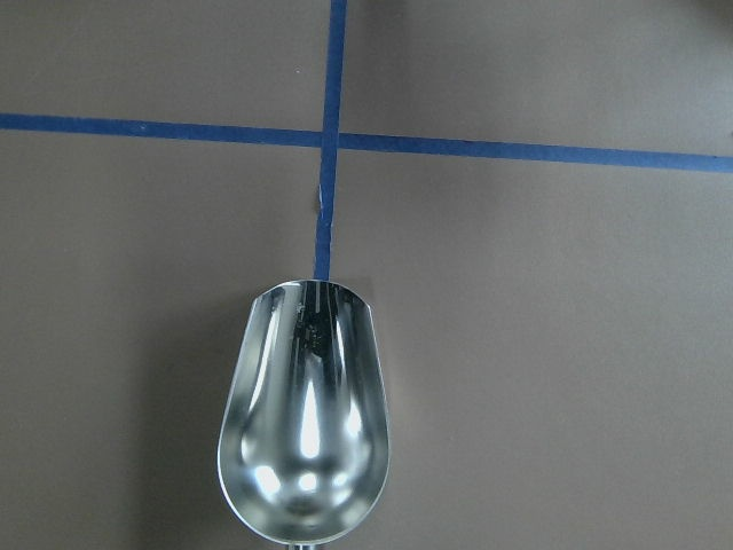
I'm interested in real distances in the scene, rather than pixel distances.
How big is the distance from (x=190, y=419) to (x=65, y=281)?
0.388 ft

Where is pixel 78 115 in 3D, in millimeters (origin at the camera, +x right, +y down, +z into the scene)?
(-183, -100, 334)

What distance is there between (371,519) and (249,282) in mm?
170

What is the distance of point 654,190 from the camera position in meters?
0.338

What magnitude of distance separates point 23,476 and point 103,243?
157 mm

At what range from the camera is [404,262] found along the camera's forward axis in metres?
0.337

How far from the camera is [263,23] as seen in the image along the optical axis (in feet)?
1.096

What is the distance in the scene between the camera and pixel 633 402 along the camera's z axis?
0.340m

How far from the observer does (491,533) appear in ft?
1.113

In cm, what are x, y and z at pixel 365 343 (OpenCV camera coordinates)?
(-0.1, 4.3, 32.7)

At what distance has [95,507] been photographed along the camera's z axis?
0.336 metres

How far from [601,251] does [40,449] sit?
379mm

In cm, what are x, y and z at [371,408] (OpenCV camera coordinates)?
(0.2, 8.1, 31.9)

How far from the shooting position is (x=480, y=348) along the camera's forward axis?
1.110 ft

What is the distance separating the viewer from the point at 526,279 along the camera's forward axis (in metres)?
0.338

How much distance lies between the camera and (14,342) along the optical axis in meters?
0.335

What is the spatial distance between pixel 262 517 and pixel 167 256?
6.59 inches

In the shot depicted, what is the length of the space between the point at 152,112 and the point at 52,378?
180 millimetres
